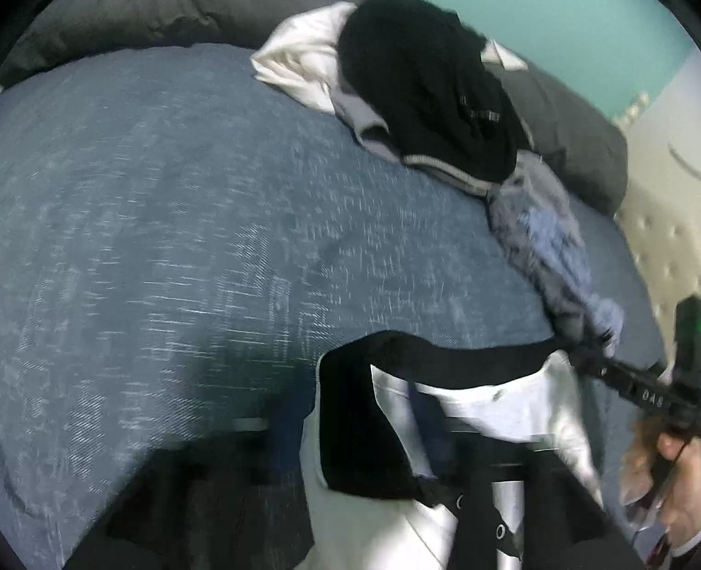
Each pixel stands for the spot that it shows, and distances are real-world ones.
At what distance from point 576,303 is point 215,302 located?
38.5cm

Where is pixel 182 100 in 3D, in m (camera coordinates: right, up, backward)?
(-0.199, 0.219, -0.238)

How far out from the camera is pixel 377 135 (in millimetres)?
292

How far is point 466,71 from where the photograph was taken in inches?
11.89

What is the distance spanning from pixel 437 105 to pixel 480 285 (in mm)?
221

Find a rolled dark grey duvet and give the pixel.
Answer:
(578, 138)

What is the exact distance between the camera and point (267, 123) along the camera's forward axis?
0.862 ft

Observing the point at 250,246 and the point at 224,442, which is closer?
the point at 224,442

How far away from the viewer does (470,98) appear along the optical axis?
0.959ft

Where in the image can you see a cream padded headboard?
[675,212]

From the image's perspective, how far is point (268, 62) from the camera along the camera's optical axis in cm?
29.6

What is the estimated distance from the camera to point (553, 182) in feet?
1.517

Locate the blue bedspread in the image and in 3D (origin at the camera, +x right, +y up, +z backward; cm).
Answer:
(170, 212), at (-13.2, 5.4, -17.2)

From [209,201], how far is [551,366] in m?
0.332

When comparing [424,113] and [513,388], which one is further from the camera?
[424,113]

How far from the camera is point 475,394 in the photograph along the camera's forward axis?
0.564ft

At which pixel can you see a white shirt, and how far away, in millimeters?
(491, 409), 169 millimeters

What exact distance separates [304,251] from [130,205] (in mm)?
146

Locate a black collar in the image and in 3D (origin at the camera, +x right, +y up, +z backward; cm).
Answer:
(445, 354), at (6.4, -4.7, -18.0)

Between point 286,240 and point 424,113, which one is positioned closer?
point 286,240

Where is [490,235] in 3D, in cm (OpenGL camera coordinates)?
(16.9, 6.1, -30.9)

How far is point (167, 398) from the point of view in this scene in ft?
0.391
